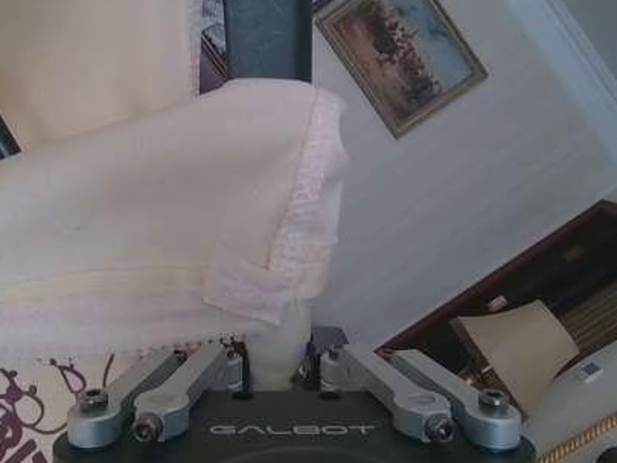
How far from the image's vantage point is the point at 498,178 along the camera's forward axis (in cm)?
356.0

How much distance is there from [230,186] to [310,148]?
23 mm

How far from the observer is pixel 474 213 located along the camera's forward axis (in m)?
3.597

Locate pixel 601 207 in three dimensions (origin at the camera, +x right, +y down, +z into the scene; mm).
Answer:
(1610, -136, 3479)

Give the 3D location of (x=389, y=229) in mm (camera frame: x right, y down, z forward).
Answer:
(469, -17, 3602)

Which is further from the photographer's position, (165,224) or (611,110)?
(611,110)

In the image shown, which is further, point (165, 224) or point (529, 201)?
point (529, 201)

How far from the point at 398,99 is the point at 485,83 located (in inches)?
19.35

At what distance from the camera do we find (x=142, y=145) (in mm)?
147

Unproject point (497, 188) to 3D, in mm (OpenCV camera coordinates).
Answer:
(1082, -256, 3571)

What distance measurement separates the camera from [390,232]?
360.4cm

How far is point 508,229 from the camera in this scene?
142.54 inches

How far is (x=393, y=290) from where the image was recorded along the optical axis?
144.65 inches

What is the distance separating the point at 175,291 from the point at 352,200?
3.298 metres

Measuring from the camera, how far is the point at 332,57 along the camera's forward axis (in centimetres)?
338.9

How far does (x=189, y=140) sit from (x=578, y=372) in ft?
8.428

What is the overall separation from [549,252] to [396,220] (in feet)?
2.802

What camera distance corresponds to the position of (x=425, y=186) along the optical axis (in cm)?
355.8

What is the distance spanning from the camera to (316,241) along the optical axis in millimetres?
161

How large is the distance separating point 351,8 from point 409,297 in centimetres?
172.2

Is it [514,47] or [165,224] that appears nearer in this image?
[165,224]
